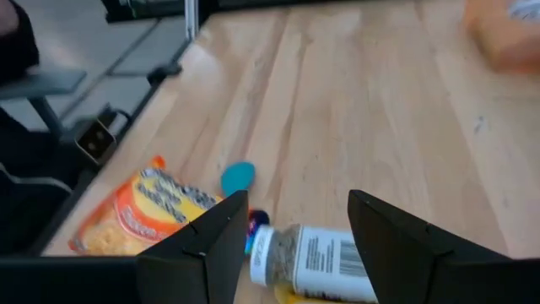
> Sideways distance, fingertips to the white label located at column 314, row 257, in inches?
0.7 in right
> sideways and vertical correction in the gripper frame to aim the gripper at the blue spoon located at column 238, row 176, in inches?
1.8 in left, 2.7 in down
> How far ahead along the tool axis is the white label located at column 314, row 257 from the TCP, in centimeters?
5.5 cm
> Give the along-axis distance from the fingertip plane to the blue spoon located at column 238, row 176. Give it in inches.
6.5 in
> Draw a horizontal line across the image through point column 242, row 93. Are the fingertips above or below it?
below
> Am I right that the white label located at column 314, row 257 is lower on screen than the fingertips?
yes
